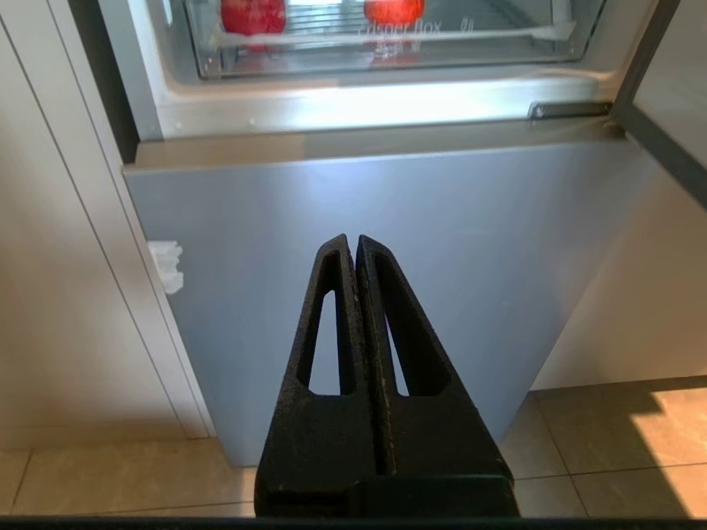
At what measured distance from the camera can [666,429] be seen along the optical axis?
3.896 feet

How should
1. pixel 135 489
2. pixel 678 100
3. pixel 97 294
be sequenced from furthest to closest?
pixel 135 489
pixel 97 294
pixel 678 100

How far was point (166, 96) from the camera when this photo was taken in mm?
493

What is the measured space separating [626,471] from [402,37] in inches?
41.97

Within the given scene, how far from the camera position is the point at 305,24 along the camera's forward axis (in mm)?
544

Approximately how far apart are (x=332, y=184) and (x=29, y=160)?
1.204 ft

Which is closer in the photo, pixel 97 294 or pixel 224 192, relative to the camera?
pixel 224 192

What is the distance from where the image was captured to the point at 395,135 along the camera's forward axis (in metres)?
0.532

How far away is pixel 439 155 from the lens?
0.514 meters

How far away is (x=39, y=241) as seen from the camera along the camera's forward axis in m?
0.618

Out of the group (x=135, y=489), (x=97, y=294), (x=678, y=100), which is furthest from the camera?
(x=135, y=489)

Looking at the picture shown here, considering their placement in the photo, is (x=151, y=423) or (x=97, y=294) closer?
(x=97, y=294)

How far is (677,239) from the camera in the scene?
2.513 feet

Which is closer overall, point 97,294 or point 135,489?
point 97,294

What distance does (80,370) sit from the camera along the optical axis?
32.54 inches

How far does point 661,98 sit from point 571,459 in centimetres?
89.8

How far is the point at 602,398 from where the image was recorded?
122.3 centimetres

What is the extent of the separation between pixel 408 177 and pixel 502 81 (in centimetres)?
15.1

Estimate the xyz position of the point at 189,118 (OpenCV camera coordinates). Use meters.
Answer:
(-0.182, -0.163, 0.511)

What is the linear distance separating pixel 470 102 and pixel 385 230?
172 millimetres

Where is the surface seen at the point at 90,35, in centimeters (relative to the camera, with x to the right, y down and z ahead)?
(-27.3, -23.9, 46.9)

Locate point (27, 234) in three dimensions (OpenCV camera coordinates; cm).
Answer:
(-44.3, -4.2, 60.5)

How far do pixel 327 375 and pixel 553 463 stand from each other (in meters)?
0.666
